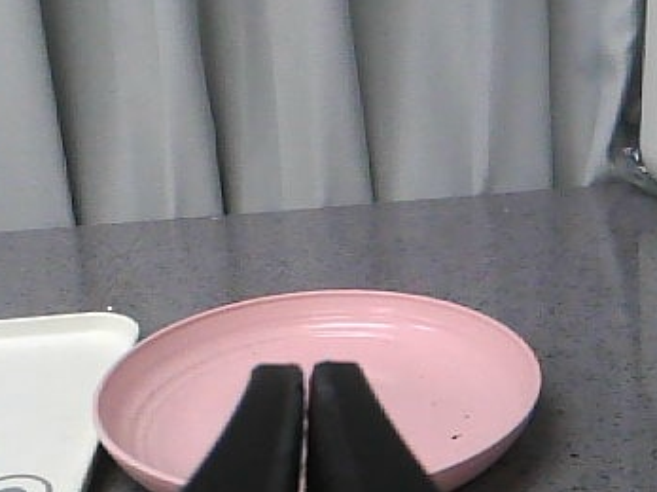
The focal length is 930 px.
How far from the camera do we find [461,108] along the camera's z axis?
795mm

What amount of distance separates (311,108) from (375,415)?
0.692 meters

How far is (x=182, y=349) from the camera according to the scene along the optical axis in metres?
0.484

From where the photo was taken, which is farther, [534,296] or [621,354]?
[534,296]

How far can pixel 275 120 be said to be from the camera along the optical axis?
79.6cm

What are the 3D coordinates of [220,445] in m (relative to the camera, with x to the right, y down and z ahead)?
(-0.011, 0.020, 0.095)

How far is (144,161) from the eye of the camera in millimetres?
796

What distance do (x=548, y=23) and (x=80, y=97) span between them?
1.290ft

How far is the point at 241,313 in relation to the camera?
511mm

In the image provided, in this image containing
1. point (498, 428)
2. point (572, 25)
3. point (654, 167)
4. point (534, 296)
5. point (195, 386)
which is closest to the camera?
point (498, 428)

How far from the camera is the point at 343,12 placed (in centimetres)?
74.9

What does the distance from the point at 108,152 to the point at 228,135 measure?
10.3cm

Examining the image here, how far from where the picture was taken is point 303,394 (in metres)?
0.107

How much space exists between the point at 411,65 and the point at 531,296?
0.285m

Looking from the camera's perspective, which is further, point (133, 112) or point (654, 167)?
point (133, 112)

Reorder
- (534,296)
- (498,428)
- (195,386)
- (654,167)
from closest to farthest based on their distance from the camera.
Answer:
1. (498,428)
2. (195,386)
3. (534,296)
4. (654,167)

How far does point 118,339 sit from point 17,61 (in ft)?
1.053

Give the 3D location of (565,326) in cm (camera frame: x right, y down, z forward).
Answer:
(13.1, 4.5, 52.9)

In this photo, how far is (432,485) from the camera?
89 millimetres

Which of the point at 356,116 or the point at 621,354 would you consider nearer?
the point at 621,354

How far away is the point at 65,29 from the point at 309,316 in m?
0.385

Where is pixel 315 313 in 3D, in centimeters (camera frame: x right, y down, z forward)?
(-0.7, 3.7, 51.6)

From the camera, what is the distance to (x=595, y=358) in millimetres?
487
